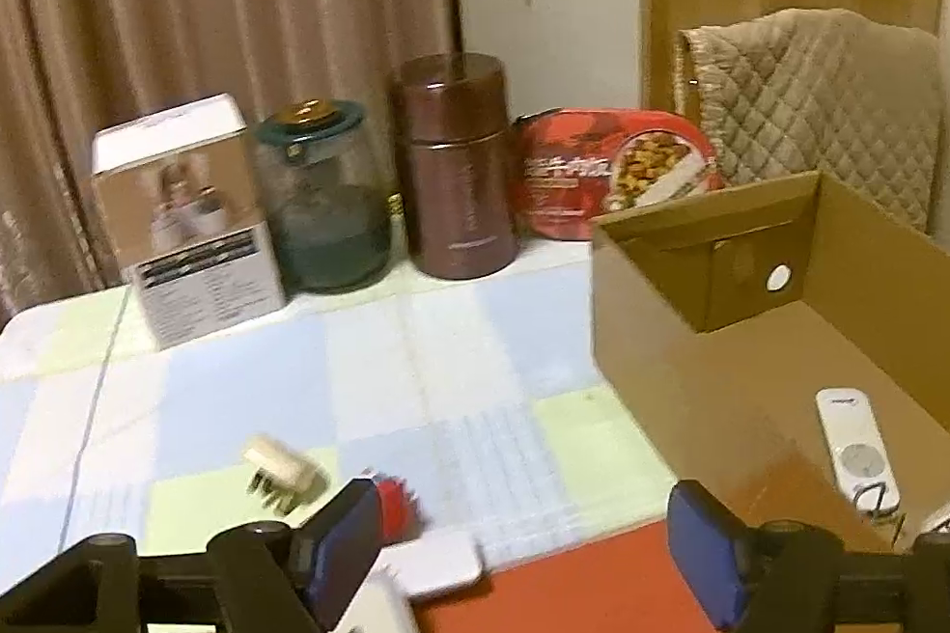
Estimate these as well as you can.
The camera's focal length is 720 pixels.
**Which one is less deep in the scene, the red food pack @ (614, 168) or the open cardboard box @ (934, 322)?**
open cardboard box

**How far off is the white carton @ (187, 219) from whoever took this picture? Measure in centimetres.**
56.0

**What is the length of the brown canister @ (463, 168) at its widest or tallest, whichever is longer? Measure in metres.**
0.211

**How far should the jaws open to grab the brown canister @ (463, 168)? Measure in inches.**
4.2

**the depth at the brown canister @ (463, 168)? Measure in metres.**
0.623

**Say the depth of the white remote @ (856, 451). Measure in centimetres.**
45.0

